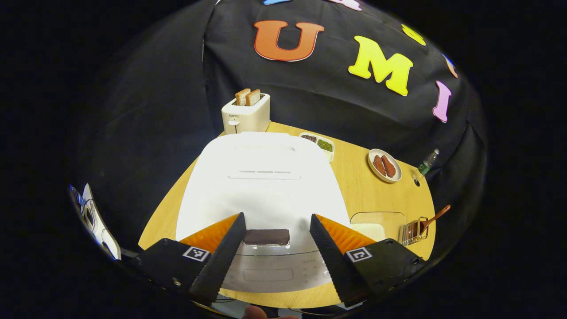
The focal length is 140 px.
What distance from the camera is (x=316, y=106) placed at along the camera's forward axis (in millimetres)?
595

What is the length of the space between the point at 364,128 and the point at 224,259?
0.759 meters

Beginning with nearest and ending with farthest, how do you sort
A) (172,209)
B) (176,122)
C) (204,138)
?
(172,209) → (176,122) → (204,138)

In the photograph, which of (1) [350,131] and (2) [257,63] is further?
(1) [350,131]

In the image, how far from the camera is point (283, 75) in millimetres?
515

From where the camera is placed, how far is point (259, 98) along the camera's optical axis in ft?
1.475

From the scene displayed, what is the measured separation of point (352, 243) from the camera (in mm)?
84

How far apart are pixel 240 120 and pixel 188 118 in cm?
41.7

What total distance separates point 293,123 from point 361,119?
343 mm

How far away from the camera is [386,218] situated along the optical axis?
324 mm

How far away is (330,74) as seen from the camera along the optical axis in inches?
18.75

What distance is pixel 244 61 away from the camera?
47.8 centimetres

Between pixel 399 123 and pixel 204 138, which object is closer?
pixel 399 123

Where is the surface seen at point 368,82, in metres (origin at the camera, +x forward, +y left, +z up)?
(0.452, -0.385, 0.411)

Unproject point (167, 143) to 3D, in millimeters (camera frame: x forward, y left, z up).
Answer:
(531, 586, 106)

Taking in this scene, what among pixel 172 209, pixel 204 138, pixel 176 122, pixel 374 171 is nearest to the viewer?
pixel 172 209

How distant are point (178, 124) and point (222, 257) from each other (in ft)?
2.403

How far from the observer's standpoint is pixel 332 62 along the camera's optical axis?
43.3 cm

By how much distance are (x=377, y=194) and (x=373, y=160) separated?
190mm

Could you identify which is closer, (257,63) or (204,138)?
(257,63)

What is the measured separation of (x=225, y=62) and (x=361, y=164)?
2.659 ft

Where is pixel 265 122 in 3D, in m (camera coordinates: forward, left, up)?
(0.534, 0.071, 0.176)

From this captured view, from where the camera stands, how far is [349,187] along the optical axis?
1.358 ft
